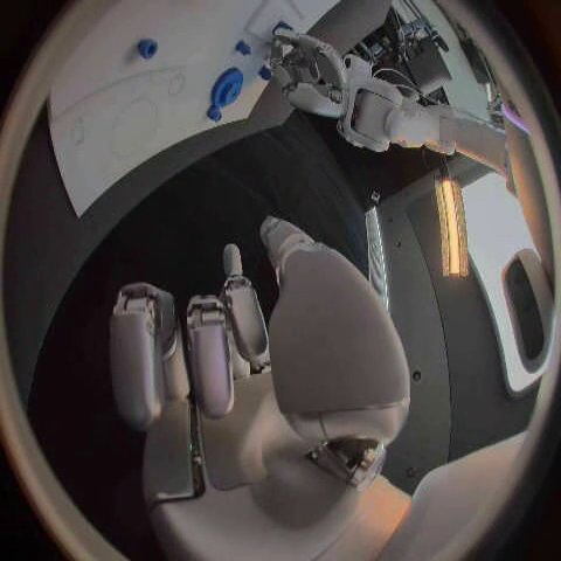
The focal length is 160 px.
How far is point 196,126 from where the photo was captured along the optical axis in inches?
8.07

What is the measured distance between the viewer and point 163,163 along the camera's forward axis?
20.9 centimetres
